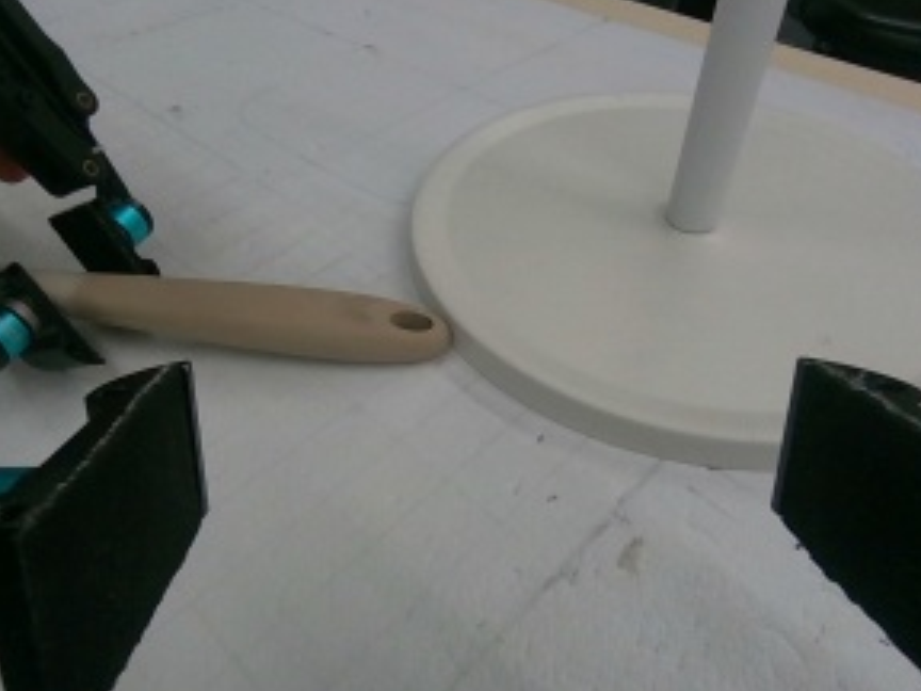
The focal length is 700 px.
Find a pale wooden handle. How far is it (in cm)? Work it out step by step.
Pixel: (251, 318)
Edges: (240, 349), (247, 282)
Size in the image = sqrt((247 - 240)**2 + (349 - 282)**2) = 67 px
Real size ~ 2.2 cm
Distance from the camera = focal length * real size / size in the image = 700 * 2.2 / 67 = 23.0 cm
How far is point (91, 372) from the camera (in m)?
0.224
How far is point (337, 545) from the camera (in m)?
0.179
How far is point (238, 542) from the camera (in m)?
0.180
